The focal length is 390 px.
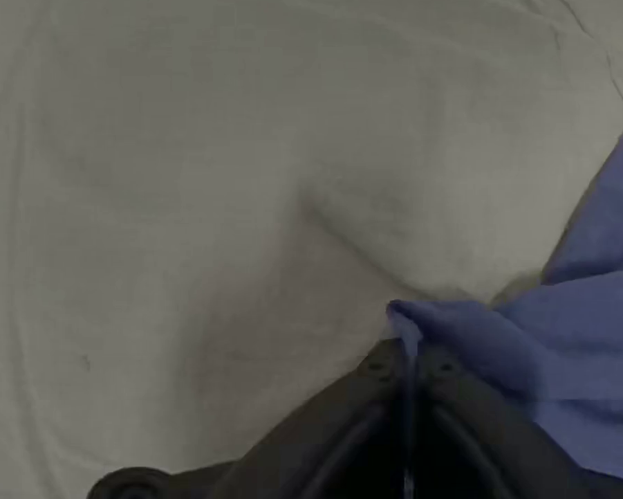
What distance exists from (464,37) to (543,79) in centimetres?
5.3

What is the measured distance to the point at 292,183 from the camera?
0.164 metres

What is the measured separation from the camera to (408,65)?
0.605 feet

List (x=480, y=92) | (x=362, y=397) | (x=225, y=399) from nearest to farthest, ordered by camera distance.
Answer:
(x=362, y=397) → (x=225, y=399) → (x=480, y=92)

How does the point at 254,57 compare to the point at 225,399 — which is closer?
the point at 225,399

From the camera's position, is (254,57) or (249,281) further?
(254,57)

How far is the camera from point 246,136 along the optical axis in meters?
0.176

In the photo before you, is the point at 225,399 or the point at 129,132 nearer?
the point at 225,399

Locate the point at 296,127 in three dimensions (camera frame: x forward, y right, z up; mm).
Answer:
(175, -8, 55)

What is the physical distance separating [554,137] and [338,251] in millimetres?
120

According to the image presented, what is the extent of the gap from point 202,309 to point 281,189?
0.058 m

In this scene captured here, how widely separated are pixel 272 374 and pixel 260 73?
0.146 metres

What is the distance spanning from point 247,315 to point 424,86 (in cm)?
13.6

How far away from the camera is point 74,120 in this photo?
196mm

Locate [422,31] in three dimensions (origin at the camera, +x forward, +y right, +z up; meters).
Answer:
(0.195, 0.060, 0.125)

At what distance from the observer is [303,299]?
0.482 ft

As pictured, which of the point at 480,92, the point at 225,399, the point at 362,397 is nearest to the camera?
the point at 362,397

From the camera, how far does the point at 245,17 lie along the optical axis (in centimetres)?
21.4

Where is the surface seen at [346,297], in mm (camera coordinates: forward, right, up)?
(146, 12, -18)

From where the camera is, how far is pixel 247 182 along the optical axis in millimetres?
167

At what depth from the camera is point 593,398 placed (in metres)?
0.123

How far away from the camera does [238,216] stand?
0.530 ft

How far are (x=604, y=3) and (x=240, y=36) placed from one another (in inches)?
11.06
